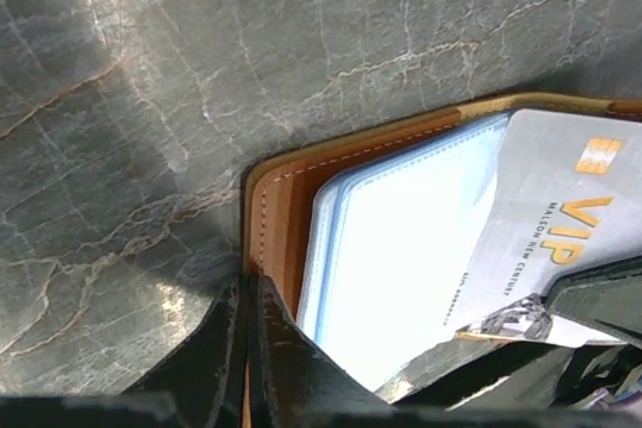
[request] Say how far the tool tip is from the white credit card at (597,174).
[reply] 10.0cm
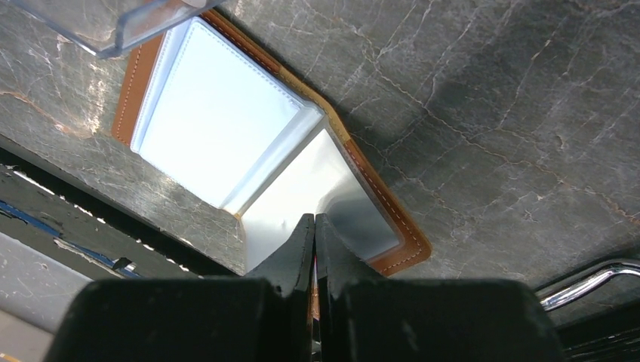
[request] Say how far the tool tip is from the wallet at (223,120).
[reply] 6.5cm
